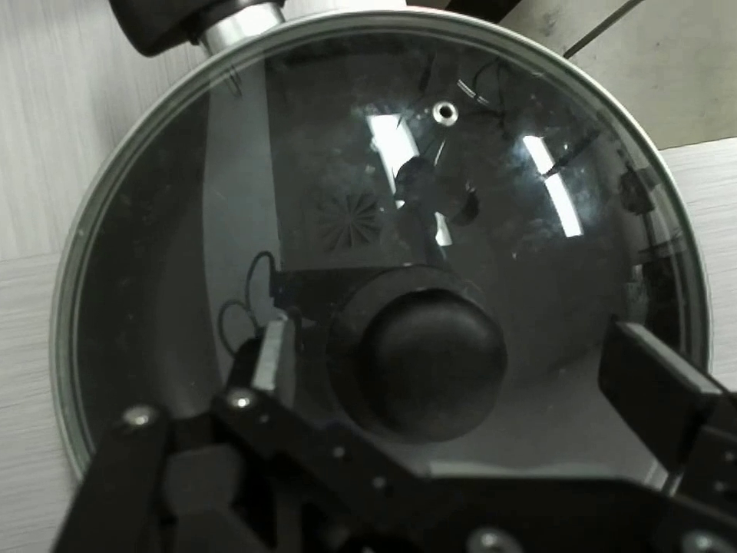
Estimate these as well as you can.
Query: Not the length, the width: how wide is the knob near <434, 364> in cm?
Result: 4.3
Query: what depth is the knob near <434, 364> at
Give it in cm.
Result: 17.0
